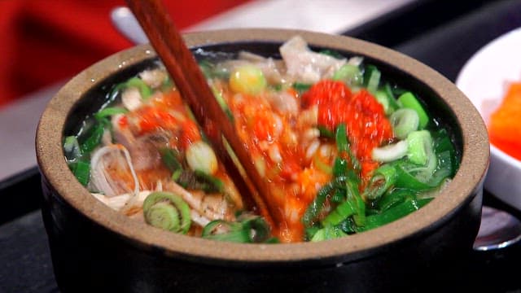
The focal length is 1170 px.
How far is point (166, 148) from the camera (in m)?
0.46
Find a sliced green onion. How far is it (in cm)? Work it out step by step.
Position in the image: (167, 212)
Edge pixels: (145, 200), (190, 224)
Apparent size = √((190 - 145)² + (224 - 200)²) = 51 px
Actual size ≈ 1.9 cm
Depth = focal length × actual size / apparent size = 1170 × 1.9 / 51 = 43.6 cm
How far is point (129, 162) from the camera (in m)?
0.46
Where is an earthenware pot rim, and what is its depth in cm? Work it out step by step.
Position in the image: (267, 253)
Edge pixels: (39, 155), (485, 162)
Apparent size = √((485 - 39)² + (162 - 155)²) = 446 px
Actual size ≈ 16.2 cm
Depth = focal length × actual size / apparent size = 1170 × 16.2 / 446 = 42.5 cm
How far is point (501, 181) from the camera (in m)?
0.53
